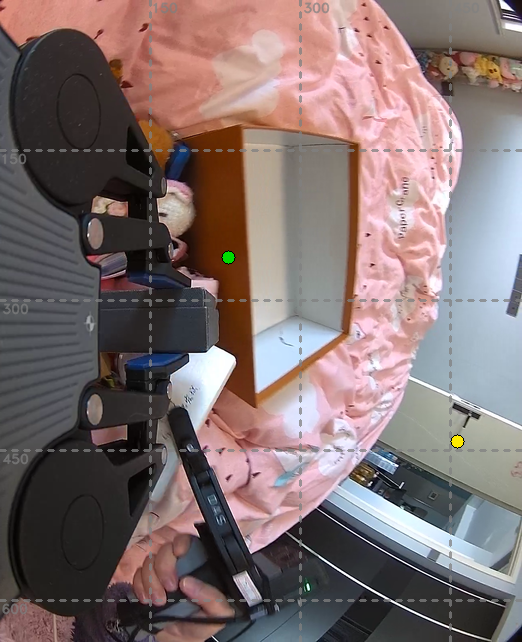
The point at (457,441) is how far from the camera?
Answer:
It's 1878 mm away.
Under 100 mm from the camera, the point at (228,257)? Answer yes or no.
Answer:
no
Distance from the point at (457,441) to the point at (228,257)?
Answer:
Somewhere around 2544 mm.
